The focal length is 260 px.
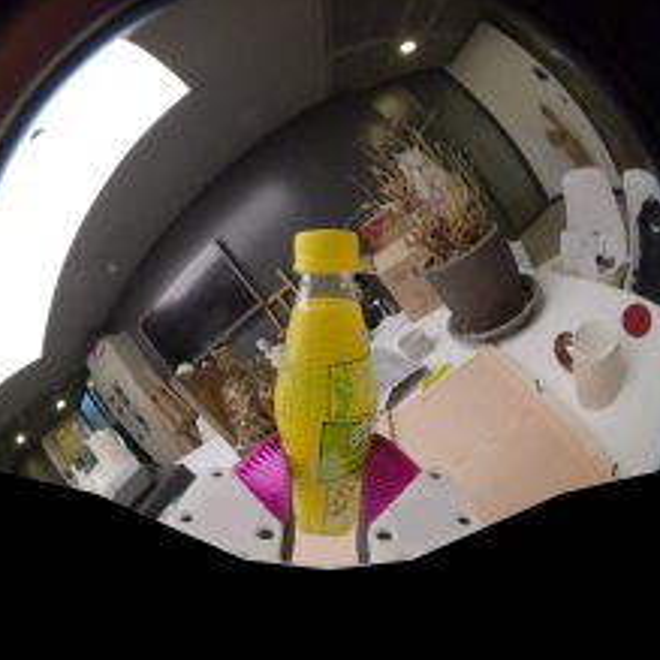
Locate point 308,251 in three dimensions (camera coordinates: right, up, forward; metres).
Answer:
(-0.008, 0.031, 0.102)

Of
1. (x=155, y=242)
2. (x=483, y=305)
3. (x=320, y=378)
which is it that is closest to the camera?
(x=320, y=378)

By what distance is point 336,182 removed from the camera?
7.786 feet

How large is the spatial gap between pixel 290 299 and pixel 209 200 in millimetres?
1450

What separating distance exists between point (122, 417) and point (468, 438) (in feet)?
13.577

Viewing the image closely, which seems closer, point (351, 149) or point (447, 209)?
point (447, 209)

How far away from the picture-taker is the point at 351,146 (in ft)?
7.465

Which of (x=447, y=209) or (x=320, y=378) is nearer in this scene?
(x=320, y=378)

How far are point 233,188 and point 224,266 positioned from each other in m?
0.866

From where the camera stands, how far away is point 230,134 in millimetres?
1812

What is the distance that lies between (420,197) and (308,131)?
252.4 cm

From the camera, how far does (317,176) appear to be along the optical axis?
2.358 m

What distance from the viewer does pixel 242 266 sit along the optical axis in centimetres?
257.2

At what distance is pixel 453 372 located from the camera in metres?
0.528

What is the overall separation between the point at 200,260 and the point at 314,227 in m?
1.249

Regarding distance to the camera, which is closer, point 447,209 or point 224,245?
point 447,209

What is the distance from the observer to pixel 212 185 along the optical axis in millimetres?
2350

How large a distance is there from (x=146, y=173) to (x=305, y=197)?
1.595 meters

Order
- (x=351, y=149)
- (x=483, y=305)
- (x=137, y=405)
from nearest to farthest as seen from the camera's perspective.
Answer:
1. (x=483, y=305)
2. (x=351, y=149)
3. (x=137, y=405)

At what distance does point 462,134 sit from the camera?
7.614 ft

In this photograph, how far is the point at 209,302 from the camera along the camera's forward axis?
2587 mm

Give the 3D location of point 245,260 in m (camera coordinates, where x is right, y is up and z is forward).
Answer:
(-0.867, 0.715, 2.557)

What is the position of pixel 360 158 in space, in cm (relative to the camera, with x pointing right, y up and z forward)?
(31.5, 178.7, 230.8)
